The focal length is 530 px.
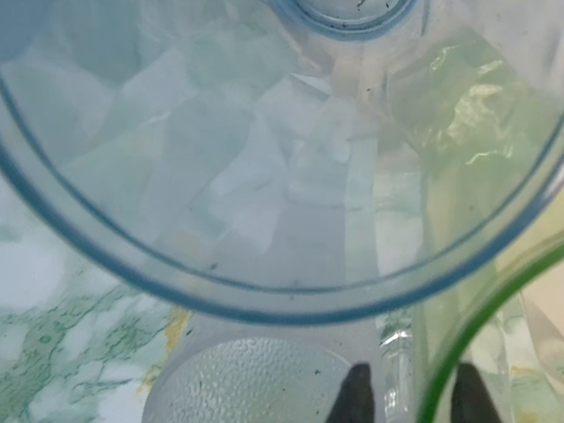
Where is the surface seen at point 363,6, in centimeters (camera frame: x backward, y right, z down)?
(-18.4, 2.9, -7.0)

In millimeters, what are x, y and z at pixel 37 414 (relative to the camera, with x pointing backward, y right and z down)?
(-311, -109, 84)

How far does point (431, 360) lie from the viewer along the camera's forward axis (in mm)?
75

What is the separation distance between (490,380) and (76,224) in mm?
83

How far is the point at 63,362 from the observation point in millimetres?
295

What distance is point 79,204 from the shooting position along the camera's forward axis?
80mm

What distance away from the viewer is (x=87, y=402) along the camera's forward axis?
304 millimetres

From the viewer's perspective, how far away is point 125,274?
82 mm

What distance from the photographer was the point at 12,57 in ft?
0.240

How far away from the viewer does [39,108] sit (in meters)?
0.076

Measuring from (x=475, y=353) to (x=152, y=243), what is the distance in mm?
73

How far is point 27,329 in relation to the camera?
0.288 meters

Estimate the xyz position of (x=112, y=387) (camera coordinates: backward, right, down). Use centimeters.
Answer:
(-29.7, -7.4, 7.2)

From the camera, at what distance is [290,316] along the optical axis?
8.1 cm
